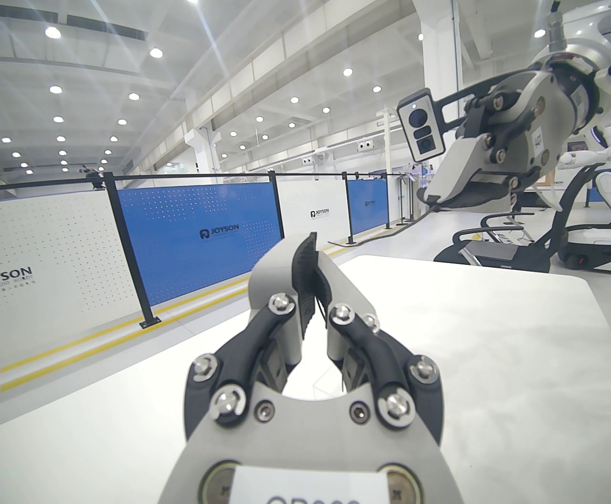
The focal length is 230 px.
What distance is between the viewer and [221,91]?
4.729 metres

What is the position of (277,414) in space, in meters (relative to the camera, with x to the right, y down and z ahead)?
(-0.009, 0.043, 0.059)

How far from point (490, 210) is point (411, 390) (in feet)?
0.557

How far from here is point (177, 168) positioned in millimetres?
6069

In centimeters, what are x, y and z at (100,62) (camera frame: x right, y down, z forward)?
(-348.9, -315.6, 341.6)

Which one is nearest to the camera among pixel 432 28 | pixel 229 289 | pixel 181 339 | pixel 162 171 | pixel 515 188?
pixel 515 188

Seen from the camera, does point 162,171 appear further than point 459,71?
Yes

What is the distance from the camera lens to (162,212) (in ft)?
6.177

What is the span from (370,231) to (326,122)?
10.537 ft

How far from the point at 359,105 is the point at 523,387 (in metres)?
6.096

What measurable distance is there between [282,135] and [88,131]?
4.470 metres

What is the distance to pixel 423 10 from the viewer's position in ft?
9.791

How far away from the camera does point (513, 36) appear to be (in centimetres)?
352.6

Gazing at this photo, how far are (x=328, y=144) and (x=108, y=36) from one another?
450.9 cm

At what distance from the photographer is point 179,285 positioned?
2.012m

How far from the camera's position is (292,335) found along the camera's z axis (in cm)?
9.2

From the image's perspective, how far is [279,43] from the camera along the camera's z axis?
3953 millimetres

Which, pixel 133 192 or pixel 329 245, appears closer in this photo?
pixel 133 192

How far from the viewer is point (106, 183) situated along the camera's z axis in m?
1.509

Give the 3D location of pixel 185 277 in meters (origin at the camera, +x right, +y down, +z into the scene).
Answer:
(-1.131, 0.223, 2.044)

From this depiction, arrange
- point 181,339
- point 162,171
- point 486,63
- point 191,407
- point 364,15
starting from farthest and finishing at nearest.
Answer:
point 162,171
point 486,63
point 364,15
point 181,339
point 191,407

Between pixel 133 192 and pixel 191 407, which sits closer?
pixel 191 407

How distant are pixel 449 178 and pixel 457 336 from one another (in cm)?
29.1
